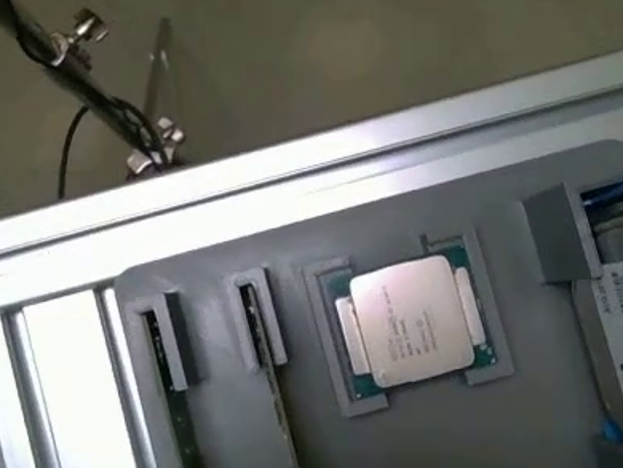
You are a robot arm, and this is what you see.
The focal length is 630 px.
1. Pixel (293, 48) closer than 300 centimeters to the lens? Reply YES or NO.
YES
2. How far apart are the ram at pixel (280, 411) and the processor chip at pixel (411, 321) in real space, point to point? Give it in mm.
57 millimeters
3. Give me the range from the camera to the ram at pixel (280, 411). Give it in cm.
Roughly 21.6 centimeters.
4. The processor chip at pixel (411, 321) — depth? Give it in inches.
Close to 9.0 inches.
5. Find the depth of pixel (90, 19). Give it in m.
Close to 0.450 meters.
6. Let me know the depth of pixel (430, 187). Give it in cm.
Maybe 24.9 centimeters.
